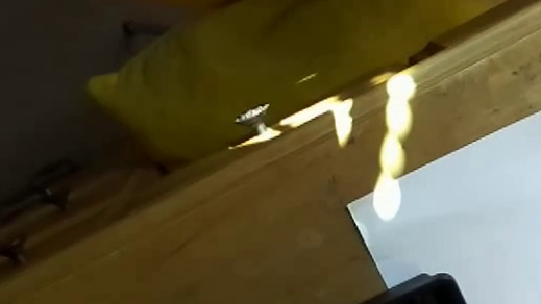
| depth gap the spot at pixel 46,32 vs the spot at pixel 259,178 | 28 inches |
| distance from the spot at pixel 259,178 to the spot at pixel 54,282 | 6 inches |
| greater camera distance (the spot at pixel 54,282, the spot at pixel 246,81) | the spot at pixel 246,81 |
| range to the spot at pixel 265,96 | 31 inches |
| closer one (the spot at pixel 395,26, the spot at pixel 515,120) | the spot at pixel 515,120 |
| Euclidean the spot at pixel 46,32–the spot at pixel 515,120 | 34 inches |
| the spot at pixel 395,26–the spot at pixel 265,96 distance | 6 inches |
